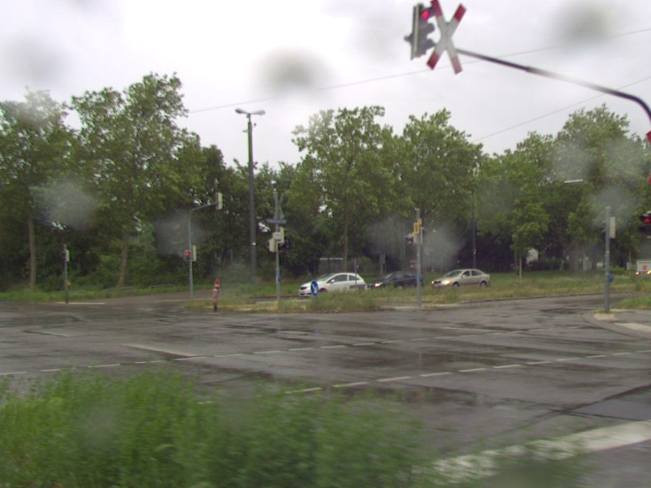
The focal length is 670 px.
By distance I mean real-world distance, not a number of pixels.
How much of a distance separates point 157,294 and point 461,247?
113 ft

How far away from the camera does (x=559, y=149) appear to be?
6215cm

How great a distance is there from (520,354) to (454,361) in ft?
4.53

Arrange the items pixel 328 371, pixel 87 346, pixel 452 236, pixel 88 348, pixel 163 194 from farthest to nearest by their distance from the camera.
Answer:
pixel 452 236 → pixel 163 194 → pixel 87 346 → pixel 88 348 → pixel 328 371

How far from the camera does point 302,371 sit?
10304mm

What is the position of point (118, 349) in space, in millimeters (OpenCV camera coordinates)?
(-4011, 2031, 13760)

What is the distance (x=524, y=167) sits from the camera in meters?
59.1

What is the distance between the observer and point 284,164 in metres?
61.6

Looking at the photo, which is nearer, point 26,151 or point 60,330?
point 60,330

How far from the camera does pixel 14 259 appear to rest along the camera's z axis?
60731 millimetres

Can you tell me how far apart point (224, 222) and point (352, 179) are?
59.5 ft

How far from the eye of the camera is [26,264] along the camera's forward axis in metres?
65.7

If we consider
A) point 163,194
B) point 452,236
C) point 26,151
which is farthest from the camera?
point 452,236

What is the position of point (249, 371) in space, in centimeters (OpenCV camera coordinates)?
(-114, 191, 1046)

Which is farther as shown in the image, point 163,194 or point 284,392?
point 163,194

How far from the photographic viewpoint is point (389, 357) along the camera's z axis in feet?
37.8

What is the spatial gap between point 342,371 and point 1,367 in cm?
567

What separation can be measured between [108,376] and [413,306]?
16830 millimetres

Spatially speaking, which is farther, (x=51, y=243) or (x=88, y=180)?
(x=51, y=243)

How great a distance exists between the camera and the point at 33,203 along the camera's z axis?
2120 inches

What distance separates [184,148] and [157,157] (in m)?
1.80

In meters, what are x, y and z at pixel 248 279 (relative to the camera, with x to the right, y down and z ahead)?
(-5.78, 2.70, 53.09)

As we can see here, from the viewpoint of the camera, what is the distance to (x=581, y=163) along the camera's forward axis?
58.5 metres
